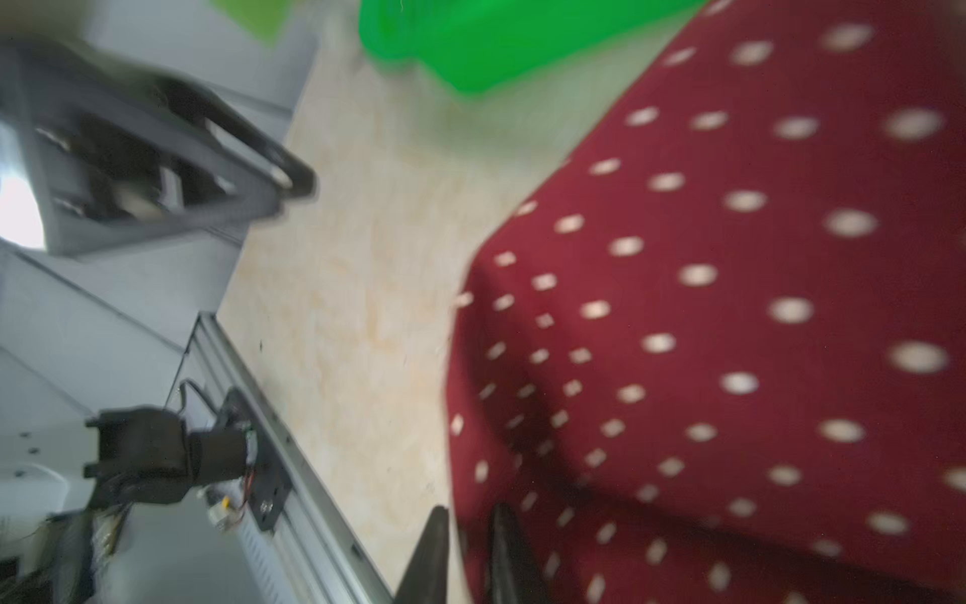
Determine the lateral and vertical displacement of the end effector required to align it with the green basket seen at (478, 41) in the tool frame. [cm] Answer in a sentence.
The sideways and vertical offset from the gripper's axis to the green basket seen at (478, 41) is 0.1 cm left and 14.1 cm up.

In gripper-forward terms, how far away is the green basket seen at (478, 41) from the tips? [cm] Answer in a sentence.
Projected onto the approach axis, the distance from the fingertips to the green basket seen at (478, 41) comes to 23.7 cm.

